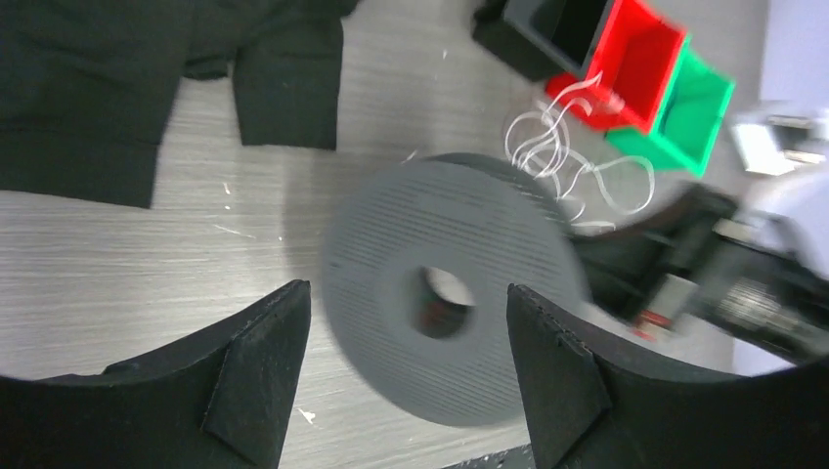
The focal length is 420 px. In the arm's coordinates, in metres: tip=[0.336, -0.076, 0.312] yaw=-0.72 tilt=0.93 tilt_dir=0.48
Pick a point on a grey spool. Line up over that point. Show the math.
Grey spool: pixel (453, 214)
Where the gripper would land: (280, 246)
Offset right in the picture: about 0.070 m
Offset up in the picture: about 0.028 m
Picture right, in the arm's axes = (cos(yaw), sin(yaw)) = (cos(-0.72), sin(-0.72)) = (0.752, -0.659)
Picture up, in the arm's axes = (-sin(yaw), cos(yaw)) = (0.659, 0.752)
Move = offset right * picture right + offset up * picture up = 0.070 * (0.752, -0.659) + 0.028 * (0.659, 0.752) = (0.071, -0.025) m
New position = tip + move = (0.336, -0.076) + (0.071, -0.025) = (0.407, -0.101) m
Length of the move = sqrt(0.071^2 + (-0.025)^2) = 0.075 m
Already lined up (within 0.02 m)? 0.075 >= 0.02, so no
